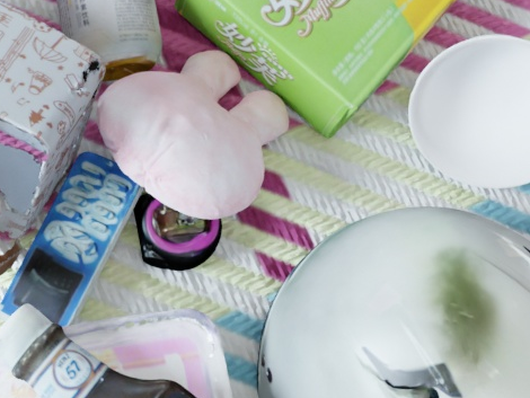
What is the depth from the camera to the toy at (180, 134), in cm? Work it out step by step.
Edges: (96, 124), (288, 124)
Actual span parallel to the image plane ≈ 12.9 cm
Apparent span = 288 - 96 = 192 px
Focal length ≈ 1030 px
Distance = focal length · actual span / apparent span = 1030 · 12.9 / 192 = 69.2 cm
